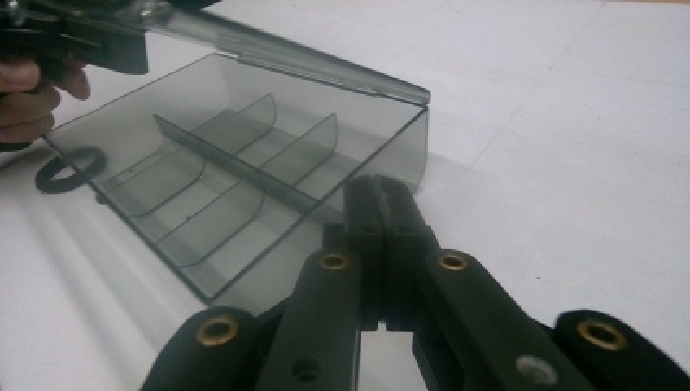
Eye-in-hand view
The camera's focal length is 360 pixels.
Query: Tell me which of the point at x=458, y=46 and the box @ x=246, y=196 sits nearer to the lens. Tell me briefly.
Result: The box @ x=246, y=196 is closer.
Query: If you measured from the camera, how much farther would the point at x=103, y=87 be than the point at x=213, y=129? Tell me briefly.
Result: About 0.097 metres further away.
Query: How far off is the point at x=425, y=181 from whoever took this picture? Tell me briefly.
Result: The point at x=425, y=181 sits about 0.188 metres away.
